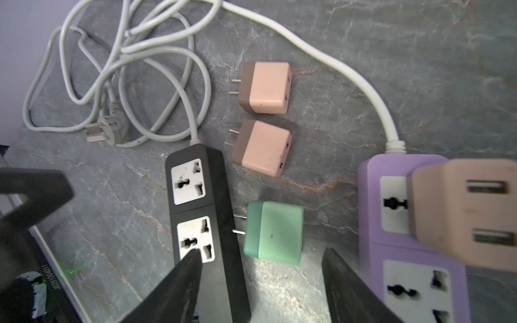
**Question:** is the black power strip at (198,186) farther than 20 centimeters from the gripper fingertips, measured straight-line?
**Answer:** No.

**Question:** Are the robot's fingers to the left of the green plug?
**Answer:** Yes.

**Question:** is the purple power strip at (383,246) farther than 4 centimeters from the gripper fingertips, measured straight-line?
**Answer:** Yes.

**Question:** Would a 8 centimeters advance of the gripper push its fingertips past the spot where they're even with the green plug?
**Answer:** Yes.

